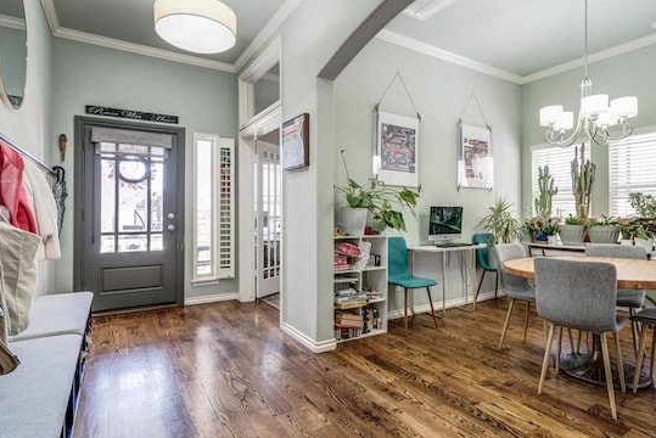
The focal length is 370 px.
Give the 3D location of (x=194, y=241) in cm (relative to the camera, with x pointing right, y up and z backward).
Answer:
(-161, -27, -463)

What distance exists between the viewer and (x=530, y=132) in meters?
5.21

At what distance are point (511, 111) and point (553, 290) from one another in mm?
3814

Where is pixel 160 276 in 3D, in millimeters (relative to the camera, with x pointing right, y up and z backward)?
(-1957, -671, -4516)

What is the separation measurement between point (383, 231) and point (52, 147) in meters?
3.48

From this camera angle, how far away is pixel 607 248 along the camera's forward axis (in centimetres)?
318

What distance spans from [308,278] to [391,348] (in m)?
0.92

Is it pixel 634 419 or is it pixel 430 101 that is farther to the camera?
pixel 430 101

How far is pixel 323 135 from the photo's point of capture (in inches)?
121

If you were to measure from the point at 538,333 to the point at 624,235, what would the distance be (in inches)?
59.6

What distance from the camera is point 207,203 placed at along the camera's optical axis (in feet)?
15.5

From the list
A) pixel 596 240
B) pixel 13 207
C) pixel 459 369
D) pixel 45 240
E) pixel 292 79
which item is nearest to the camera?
pixel 13 207

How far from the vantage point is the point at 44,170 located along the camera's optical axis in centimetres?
325

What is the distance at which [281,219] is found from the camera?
360 centimetres

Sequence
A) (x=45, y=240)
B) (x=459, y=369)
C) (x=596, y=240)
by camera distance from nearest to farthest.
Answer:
(x=45, y=240)
(x=459, y=369)
(x=596, y=240)

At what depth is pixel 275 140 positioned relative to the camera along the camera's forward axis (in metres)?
5.09

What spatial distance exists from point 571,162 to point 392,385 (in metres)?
3.85

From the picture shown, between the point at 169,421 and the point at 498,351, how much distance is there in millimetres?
2441

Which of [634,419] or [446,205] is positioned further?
[446,205]

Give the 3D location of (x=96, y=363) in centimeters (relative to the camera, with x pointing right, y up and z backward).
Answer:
(-171, -106, -290)

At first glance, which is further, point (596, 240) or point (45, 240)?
point (596, 240)

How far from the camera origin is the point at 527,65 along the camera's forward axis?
4776 mm

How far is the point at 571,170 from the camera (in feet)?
14.9
